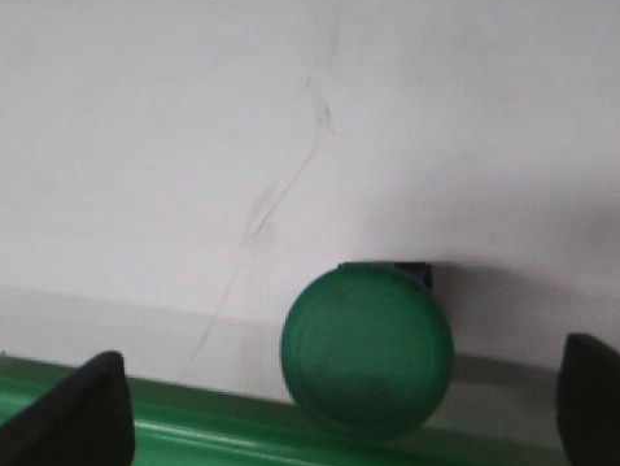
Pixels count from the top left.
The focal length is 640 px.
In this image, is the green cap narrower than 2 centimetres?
no
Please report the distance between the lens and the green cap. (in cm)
14.2 centimetres
